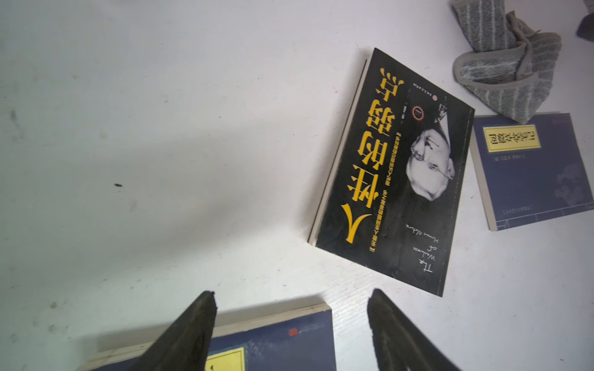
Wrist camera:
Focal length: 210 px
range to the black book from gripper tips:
16.9 centimeters
